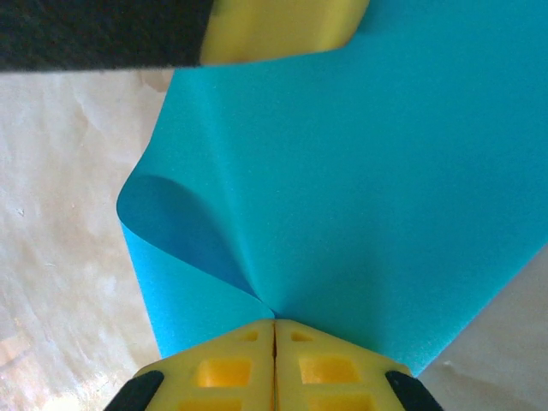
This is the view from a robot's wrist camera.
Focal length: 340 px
Between the point at [131, 318] and the point at [467, 92], the one closer to the camera is the point at [467, 92].
Measured in 3D, the distance from the teal paper @ [360, 171] to the point at [405, 350] is 4.2 centimeters.
A string stretched from the point at [467, 92] to the point at [376, 160] would measure 2.1 centimeters.
Relative to the camera, the teal paper @ [360, 171] sits at a depth of 7.5 centimeters.
Relative to the camera, the point at [405, 350] sits at a depth of 7.6 centimeters.
Measured from the camera, the point at [13, 78] is 14.6 centimeters away.
